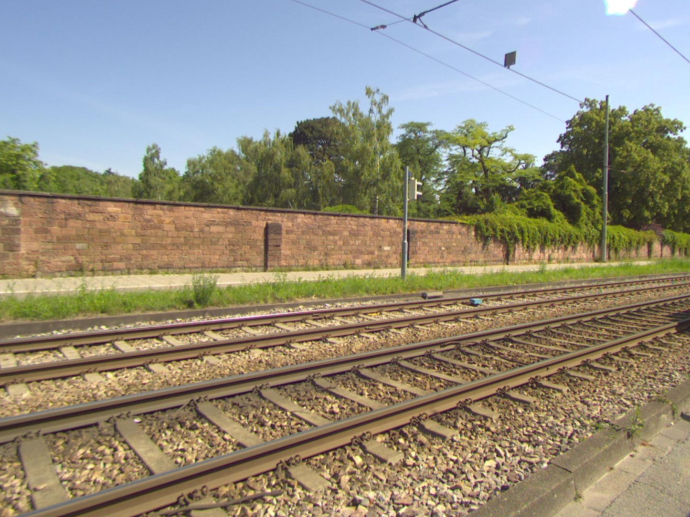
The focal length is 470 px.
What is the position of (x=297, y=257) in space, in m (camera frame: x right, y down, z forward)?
(-1.66, -0.03, 16.72)

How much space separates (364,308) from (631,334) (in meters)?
4.80

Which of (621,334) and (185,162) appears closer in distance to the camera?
(621,334)

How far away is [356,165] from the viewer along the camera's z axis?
4406 centimetres

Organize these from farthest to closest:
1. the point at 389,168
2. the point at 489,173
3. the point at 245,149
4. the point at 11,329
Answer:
the point at 245,149
the point at 489,173
the point at 389,168
the point at 11,329

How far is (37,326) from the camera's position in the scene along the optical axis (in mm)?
6834

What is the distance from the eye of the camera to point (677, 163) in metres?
46.0

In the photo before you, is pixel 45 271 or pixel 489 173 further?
pixel 489 173

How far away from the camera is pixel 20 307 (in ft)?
23.5

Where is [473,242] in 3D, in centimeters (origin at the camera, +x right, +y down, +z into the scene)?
(635, -74, 2329)

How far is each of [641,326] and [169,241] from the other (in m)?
11.9

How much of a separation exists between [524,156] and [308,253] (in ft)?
109

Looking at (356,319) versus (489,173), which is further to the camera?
(489,173)

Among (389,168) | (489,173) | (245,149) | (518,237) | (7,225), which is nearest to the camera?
(7,225)

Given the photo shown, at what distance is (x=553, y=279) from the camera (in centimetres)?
1659

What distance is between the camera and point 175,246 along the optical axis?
13998 millimetres

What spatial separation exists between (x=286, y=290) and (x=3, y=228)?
7.06m

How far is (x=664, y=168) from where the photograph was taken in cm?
4659

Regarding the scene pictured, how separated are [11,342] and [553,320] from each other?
8.37m

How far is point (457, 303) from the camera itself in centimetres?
1155

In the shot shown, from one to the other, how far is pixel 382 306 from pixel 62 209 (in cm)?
853

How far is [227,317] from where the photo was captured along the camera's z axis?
27.9ft

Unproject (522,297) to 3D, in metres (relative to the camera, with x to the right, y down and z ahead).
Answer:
(4.98, 1.05, 13.26)
